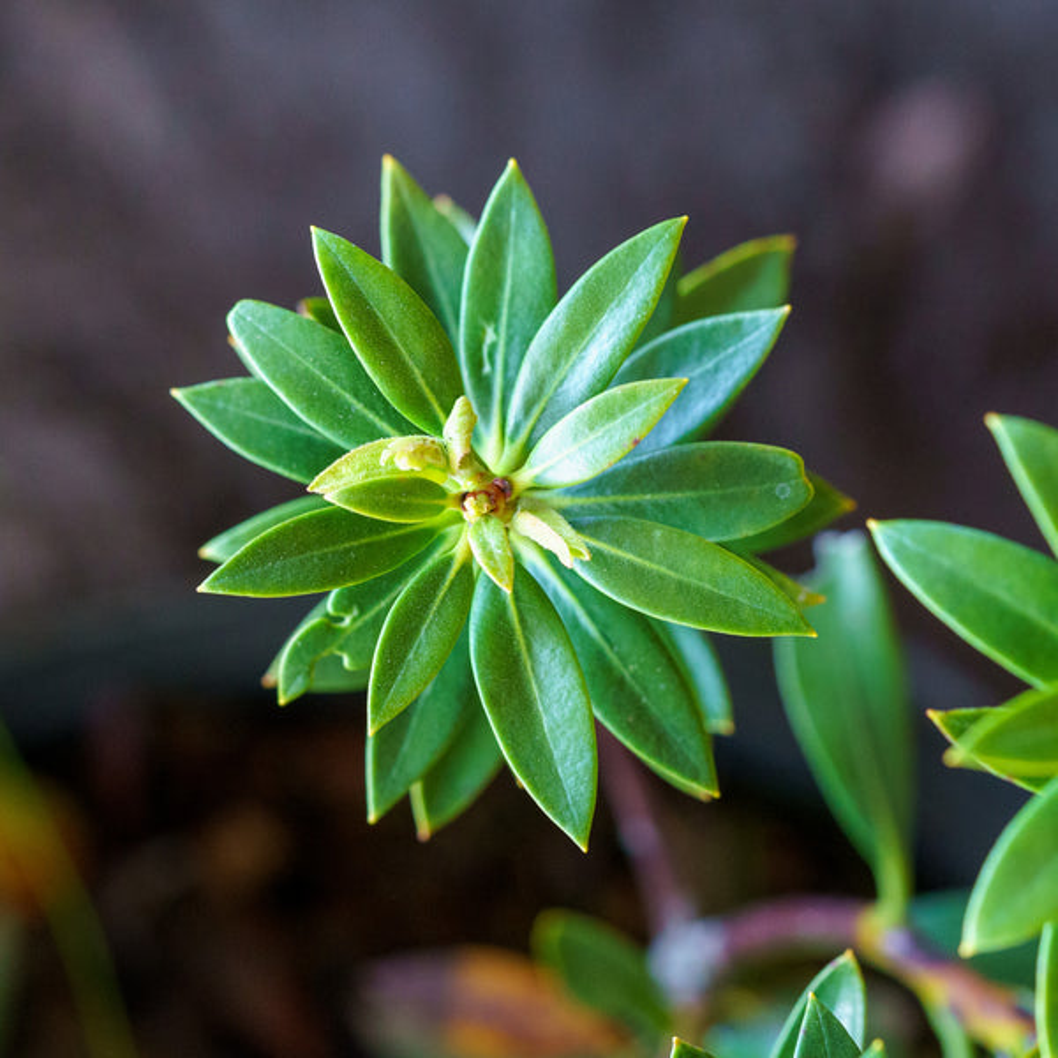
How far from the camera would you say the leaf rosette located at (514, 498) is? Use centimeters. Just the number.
20.0
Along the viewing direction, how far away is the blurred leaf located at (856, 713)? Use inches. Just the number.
11.1
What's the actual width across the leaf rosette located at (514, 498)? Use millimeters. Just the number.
81
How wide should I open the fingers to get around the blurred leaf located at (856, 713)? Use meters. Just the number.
0.019
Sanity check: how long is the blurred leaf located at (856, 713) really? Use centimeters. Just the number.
6.2
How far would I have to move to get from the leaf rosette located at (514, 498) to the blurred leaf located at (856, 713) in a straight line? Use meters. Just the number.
0.105
